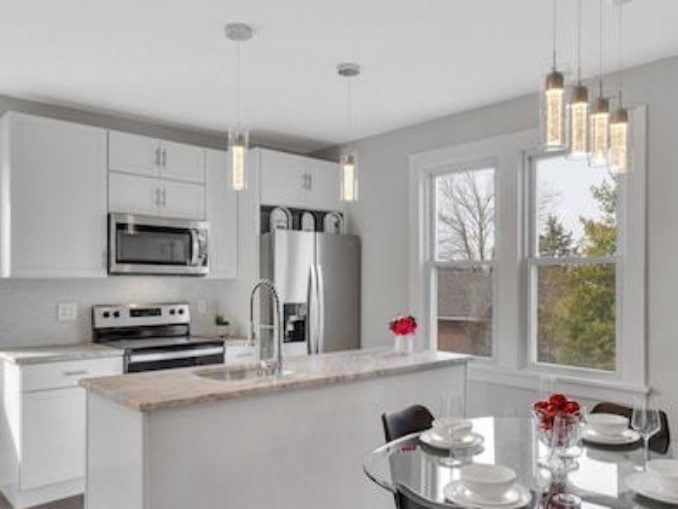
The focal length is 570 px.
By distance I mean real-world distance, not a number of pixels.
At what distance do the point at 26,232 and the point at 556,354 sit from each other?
11.8 ft

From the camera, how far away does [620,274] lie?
3.37m

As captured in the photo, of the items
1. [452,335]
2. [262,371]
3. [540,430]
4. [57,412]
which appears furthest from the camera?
[452,335]

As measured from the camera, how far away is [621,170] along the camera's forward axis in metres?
2.08

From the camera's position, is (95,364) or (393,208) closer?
(95,364)

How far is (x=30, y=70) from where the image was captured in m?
3.49

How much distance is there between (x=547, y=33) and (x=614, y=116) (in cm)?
98

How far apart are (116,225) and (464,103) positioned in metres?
2.63

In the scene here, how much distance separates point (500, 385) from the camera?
3.91 meters

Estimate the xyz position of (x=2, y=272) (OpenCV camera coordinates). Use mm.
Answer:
(-2218, 127, 3820)

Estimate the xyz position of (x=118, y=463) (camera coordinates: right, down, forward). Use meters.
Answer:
(-0.84, 0.80, 2.16)

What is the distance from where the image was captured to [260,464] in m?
2.35

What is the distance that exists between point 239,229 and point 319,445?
259 centimetres

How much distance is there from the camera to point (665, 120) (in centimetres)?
318

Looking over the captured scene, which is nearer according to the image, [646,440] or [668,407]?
[646,440]

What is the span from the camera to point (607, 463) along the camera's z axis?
1976 millimetres

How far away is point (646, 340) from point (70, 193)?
3803mm

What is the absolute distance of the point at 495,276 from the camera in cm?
404

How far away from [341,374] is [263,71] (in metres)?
1.91

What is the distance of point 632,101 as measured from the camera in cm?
333

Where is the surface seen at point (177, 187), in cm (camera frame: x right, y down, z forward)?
(-125, -51, 448)

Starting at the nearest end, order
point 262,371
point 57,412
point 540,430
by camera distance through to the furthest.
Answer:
point 540,430 < point 262,371 < point 57,412
